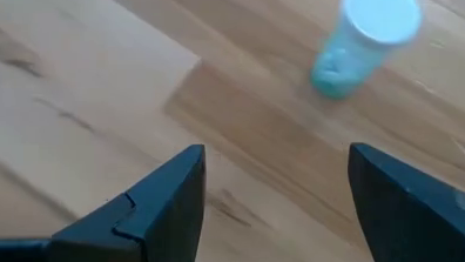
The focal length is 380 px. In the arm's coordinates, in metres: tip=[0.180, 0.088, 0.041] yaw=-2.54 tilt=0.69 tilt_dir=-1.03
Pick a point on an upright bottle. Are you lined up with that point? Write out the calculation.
Upright bottle: at (363, 40)
Going straight down, the gripper lands at: (266, 181)
Gap right in the picture ≈ 0.029 m
Gap up in the picture ≈ 0.040 m
Picture right, in the arm's axes = (cos(yaw), sin(yaw)) = (cos(-2.54), sin(-2.54)) = (-0.824, -0.566)
Picture up, in the arm's axes = (-sin(yaw), cos(yaw)) = (0.566, -0.824)
Move = gap right * picture right + gap up * picture up = 0.029 * (-0.824, -0.566) + 0.040 * (0.566, -0.824) = (-0.001, -0.049) m
New position = tip + move = (0.180, 0.088) + (-0.001, -0.049) = (0.179, 0.039) m
Length of the move = sqrt((-0.001)^2 + (-0.049)^2) = 0.049 m
Lined up (within 0.02 m)? 0.049 >= 0.02, so no
